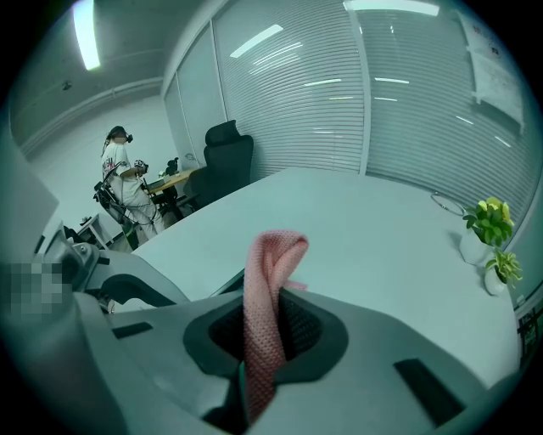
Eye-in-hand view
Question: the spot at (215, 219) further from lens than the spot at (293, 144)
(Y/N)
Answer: N.

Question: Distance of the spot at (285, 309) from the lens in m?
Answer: 0.077 metres.

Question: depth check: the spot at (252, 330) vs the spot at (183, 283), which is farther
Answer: The spot at (183, 283).

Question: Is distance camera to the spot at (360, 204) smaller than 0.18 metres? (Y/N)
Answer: N.

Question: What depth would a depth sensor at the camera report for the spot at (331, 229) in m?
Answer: 0.266 metres.

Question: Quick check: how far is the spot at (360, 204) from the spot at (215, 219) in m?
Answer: 0.432 metres.

